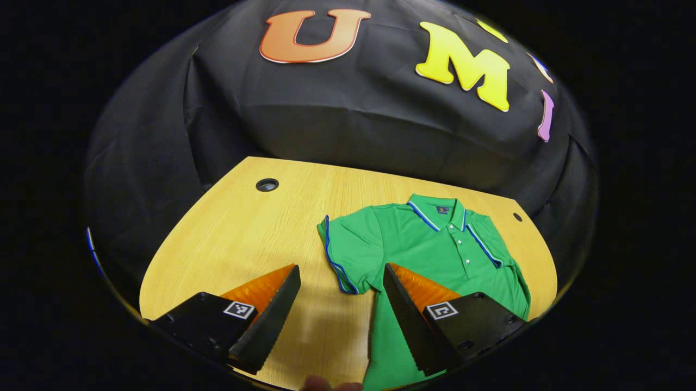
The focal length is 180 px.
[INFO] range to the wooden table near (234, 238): 11.4 centimeters
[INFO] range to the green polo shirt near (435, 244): 13.0 centimeters
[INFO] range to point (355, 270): 10.4 centimeters
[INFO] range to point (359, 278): 9.9 centimeters
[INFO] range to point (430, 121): 18.1 centimeters
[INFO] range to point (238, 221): 12.8 centimeters
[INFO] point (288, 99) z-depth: 17.0 centimeters
